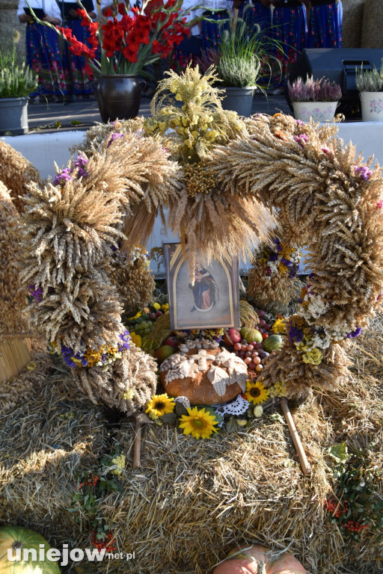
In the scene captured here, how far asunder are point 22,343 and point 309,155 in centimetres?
126

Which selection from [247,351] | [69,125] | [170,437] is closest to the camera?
[170,437]

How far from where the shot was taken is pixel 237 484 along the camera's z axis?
1.36 m

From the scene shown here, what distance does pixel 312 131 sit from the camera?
54.4 inches

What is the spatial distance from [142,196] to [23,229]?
38cm

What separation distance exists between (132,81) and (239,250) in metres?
1.17

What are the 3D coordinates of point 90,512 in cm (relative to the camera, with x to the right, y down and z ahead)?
(-32, 70, 134)

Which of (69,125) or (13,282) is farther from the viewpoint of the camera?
(69,125)

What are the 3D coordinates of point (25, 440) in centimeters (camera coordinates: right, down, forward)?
(-57, 53, 147)

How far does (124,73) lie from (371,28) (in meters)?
3.28

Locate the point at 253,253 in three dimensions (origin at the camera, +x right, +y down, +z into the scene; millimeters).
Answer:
(290, -155, 2002)

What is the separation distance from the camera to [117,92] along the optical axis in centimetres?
210

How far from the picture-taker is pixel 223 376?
1564 mm

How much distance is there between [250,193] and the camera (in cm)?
136

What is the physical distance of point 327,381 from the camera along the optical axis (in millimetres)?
1471

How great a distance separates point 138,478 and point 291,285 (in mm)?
1152

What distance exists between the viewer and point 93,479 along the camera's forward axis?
1355 mm

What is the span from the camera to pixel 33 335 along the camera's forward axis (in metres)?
1.53

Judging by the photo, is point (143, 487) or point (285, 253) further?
point (285, 253)

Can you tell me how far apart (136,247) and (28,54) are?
134 inches

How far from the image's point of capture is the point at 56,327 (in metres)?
1.23

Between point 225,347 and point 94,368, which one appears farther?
point 225,347

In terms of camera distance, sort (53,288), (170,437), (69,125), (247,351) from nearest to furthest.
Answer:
1. (53,288)
2. (170,437)
3. (247,351)
4. (69,125)
